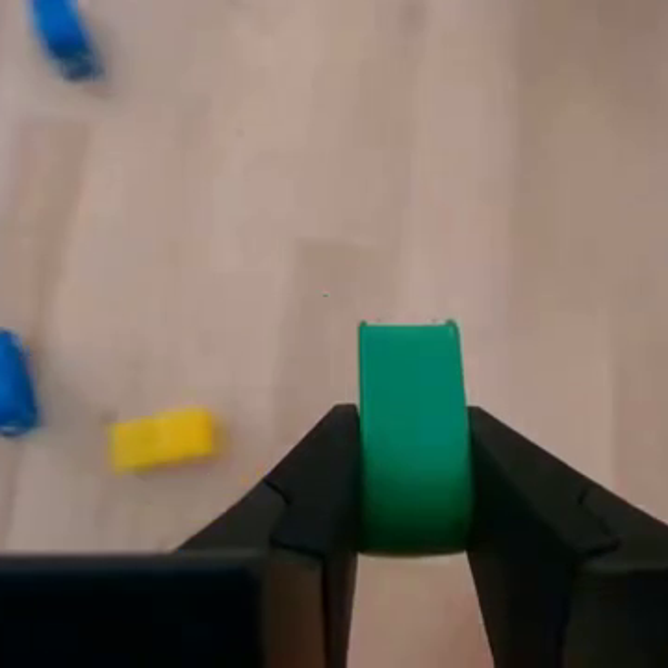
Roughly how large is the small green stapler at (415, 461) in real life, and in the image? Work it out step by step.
Real span ≈ 3.6 cm
Opposite edges: (411, 325), (418, 554)
Span in pixels = sqrt((418 - 411)^2 + (554 - 325)^2) = 229 px
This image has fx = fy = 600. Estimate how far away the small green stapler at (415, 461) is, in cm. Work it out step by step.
Distance = focal length * real span / span in pixels = 600 * 3.6 / 229 = 9.4 cm
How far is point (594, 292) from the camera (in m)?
0.26
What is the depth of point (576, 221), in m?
0.27
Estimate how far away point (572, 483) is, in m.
0.07
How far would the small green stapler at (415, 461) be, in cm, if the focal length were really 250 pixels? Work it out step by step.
Distance = focal length * real span / span in pixels = 250 * 3.6 / 229 = 3.9 cm
